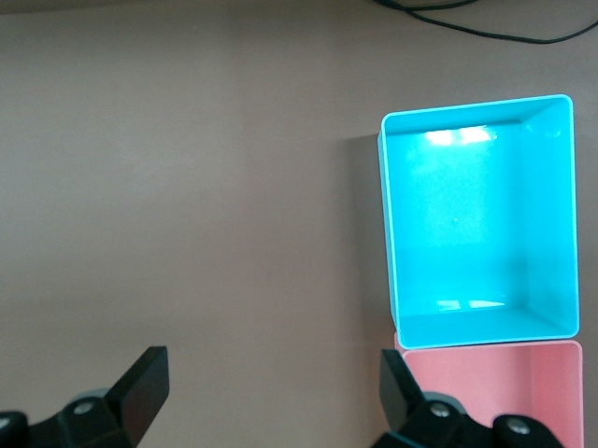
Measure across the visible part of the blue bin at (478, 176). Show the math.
Real span: about 32.1 cm
Opposite edges: (474, 104), (490, 342)
Apparent span = sqrt((490 - 474)^2 + (342 - 104)^2) = 239 px
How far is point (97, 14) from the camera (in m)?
0.56
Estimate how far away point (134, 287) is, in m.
0.60
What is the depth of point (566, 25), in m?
0.52
